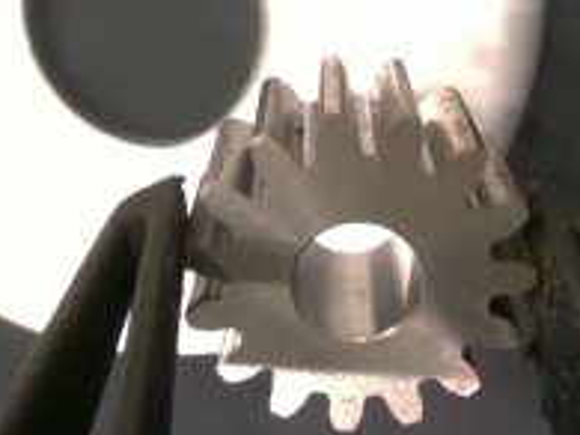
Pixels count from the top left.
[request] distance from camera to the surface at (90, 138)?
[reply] 0.191 meters.
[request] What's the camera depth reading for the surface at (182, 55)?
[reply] 0.189 meters.
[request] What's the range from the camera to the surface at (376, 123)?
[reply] 0.114 meters.
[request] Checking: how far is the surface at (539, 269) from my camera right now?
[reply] 0.112 meters.
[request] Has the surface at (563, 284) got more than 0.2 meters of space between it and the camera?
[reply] No.
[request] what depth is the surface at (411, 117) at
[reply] 0.107 meters.
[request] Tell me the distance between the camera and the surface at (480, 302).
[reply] 0.115 meters.
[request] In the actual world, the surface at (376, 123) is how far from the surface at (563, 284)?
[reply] 0.028 meters.
